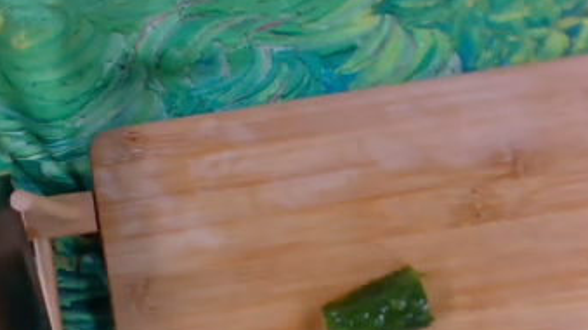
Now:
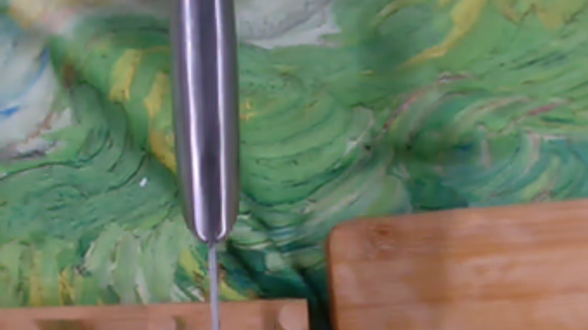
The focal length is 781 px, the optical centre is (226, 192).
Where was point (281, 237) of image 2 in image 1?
[58, 148]
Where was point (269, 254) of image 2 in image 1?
[44, 163]
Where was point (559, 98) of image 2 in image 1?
[287, 13]
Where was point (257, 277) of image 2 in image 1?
[38, 182]
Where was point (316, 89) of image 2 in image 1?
[79, 19]
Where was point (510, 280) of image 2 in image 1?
[238, 171]
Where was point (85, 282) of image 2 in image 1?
out of view
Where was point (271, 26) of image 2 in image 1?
out of view
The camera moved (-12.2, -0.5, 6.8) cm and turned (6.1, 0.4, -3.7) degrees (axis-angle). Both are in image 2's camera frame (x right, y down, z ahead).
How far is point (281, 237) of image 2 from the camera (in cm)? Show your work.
In image 1: (58, 148)
Lens distortion: small
Without the rotation = (58, 148) rotated by (-6.1, -0.4, 3.7) degrees = (53, 220)
Parallax in x = 53 − 281 = -228 px
Pixels from centre = 53 − 226 = -173 px
Depth = (focal length × move right − pixels from centre × move ahead) / parallax = (781 × (-12.2) − (-173) × 6.8) / (-228) = (-9528.2 − (-1176.4)) / (-228) = -8351.8 / (-228) = 36.6 cm
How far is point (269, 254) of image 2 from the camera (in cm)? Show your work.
In image 1: (44, 163)
Lens distortion: small
Without the rotation = (44, 163) rotated by (-6.1, -0.4, 3.7) degrees = (38, 234)
Parallax in x = 38 − 269 = -231 px
Pixels from centre = 38 − 226 = -188 px
Depth = (focal length × move right − pixels from centre × move ahead) / parallax = (781 × (-12.2) − (-188) × 6.8) / (-231) = (-9528.2 − (-1278.4)) / (-231) = -8249.8 / (-231) = 35.7 cm
